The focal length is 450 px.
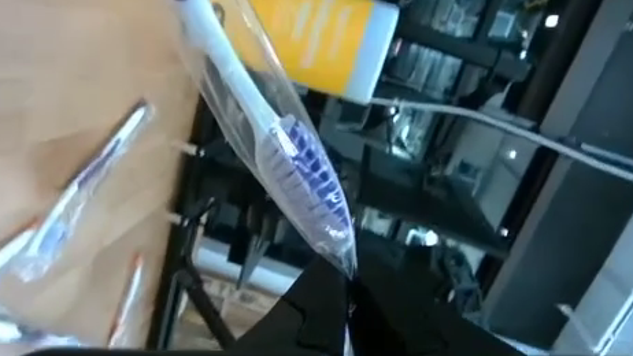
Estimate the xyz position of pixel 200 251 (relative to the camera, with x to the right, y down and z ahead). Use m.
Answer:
(-0.200, 0.126, 0.754)

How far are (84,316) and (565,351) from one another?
3887 millimetres

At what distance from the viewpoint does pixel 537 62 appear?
122.48 inches

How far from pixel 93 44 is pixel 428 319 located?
336mm

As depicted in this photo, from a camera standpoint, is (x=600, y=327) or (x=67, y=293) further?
(x=600, y=327)

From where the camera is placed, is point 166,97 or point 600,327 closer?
point 166,97

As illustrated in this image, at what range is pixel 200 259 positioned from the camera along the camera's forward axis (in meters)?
0.763

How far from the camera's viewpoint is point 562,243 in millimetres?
3375

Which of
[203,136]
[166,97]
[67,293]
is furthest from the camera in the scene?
[203,136]

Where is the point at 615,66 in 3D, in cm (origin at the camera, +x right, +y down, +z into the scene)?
(197.0, -73.6, 297.9)

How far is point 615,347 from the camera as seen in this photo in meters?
3.041

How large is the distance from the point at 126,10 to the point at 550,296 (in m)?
3.856

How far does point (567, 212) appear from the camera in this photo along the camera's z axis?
3.317 metres

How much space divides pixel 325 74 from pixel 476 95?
2.463 feet

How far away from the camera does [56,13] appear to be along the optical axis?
0.276 meters

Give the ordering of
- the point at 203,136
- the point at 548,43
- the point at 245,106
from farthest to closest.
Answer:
the point at 548,43
the point at 203,136
the point at 245,106

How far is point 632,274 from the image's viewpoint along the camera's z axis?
10.050 ft

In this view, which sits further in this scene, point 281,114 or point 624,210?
point 624,210

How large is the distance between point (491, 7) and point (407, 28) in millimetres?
2620

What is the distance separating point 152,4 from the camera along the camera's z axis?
0.388 metres

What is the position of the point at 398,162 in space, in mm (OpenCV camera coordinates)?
(239, -46, 1326)

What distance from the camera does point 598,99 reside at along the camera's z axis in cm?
305.0

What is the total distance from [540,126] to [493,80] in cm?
239.7
